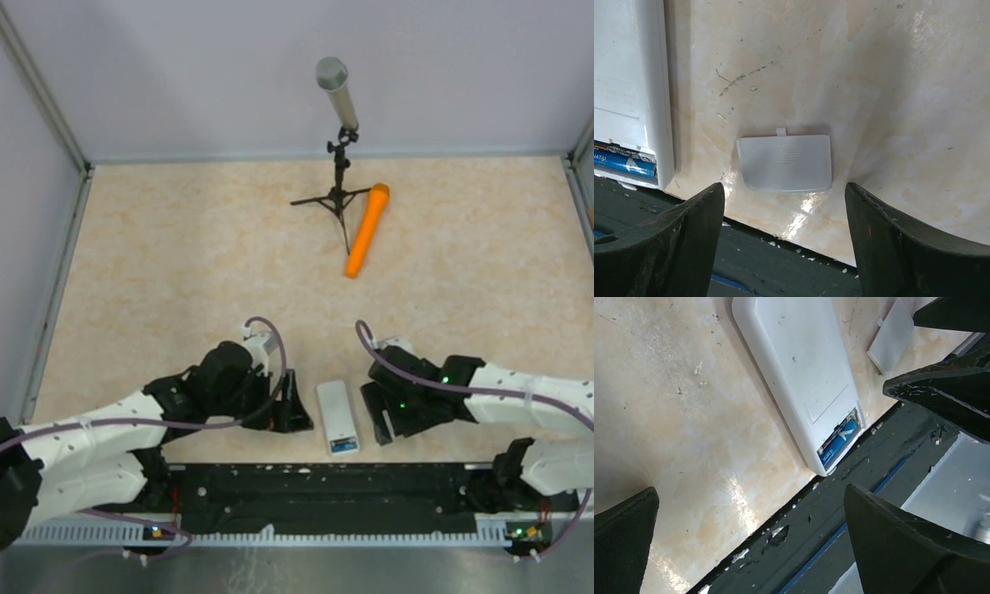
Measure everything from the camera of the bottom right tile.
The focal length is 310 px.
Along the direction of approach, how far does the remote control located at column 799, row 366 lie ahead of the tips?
6 centimeters
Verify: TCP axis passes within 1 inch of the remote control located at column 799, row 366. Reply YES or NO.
NO
